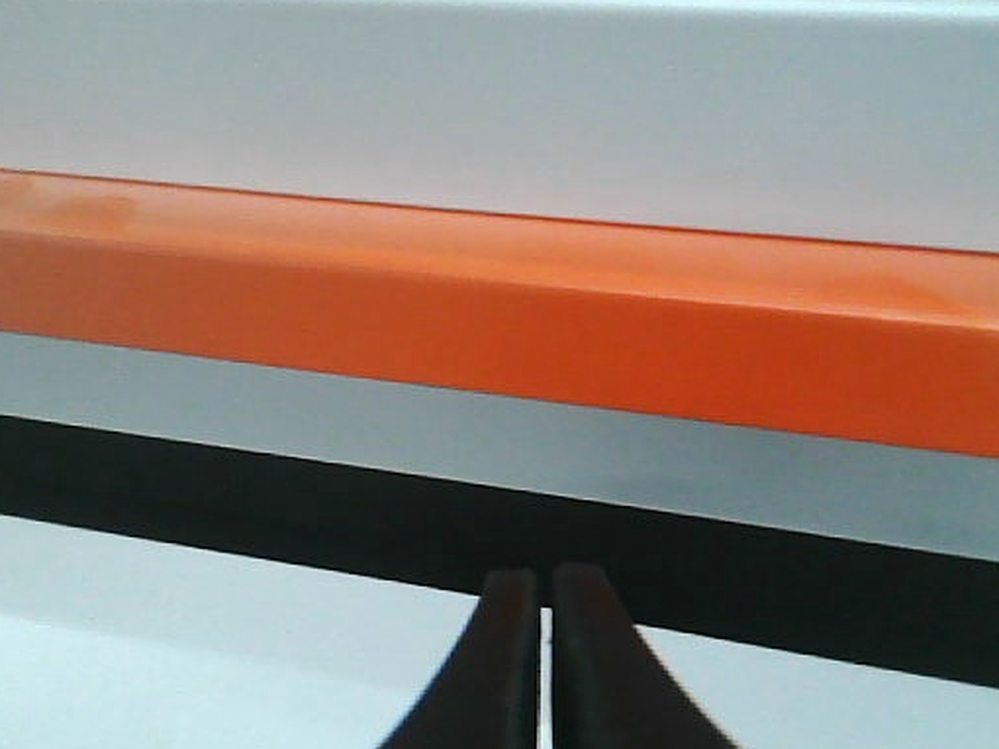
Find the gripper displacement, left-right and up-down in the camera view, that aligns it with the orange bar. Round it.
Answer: 6 centimetres right, 2 centimetres up.
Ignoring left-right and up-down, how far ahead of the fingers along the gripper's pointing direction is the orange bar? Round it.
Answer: 4 centimetres.
